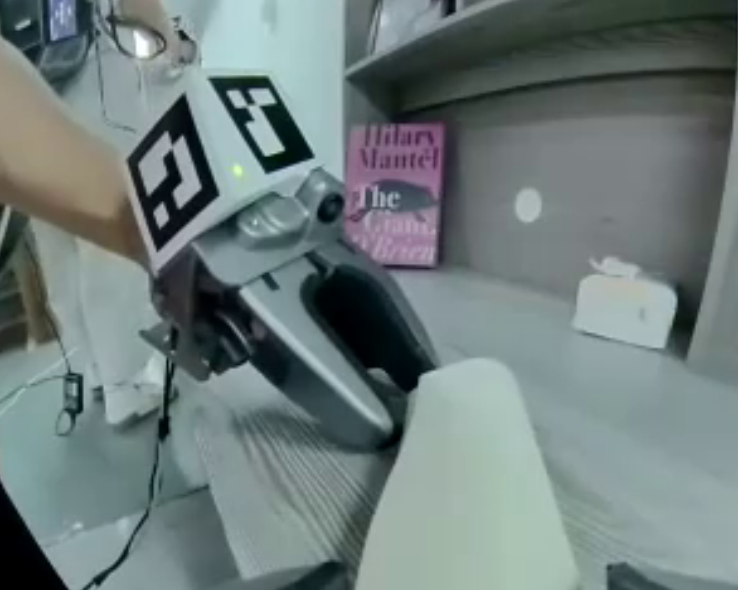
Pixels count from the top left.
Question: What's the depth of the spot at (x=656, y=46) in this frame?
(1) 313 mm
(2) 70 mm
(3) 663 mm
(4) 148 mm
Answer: 1

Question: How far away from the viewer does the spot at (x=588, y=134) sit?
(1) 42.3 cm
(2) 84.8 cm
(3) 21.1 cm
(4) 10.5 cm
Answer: 1

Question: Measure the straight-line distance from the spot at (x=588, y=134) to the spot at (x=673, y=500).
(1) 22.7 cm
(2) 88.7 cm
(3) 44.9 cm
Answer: 3

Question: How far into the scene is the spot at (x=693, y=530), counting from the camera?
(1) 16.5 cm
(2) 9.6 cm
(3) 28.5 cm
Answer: 2

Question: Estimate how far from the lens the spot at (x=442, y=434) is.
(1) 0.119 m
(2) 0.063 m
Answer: 1

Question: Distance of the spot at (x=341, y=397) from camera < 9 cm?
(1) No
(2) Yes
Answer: 1

